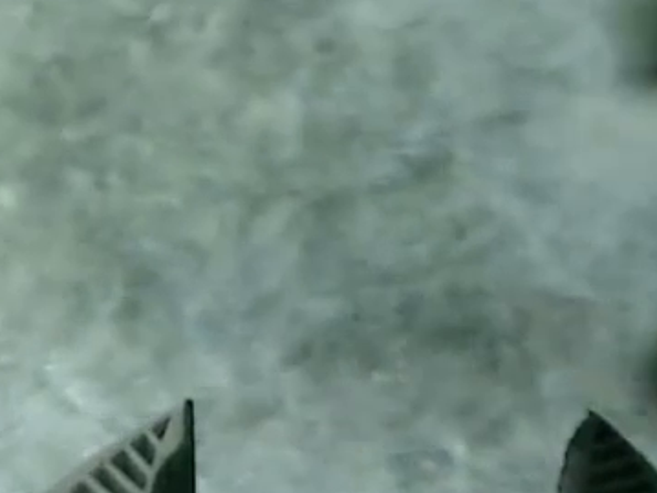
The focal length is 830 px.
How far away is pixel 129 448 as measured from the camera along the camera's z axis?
10.8 centimetres

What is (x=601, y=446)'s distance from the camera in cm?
11.3

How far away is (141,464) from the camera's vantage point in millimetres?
104

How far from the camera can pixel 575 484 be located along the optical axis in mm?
107

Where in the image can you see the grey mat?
(262, 134)
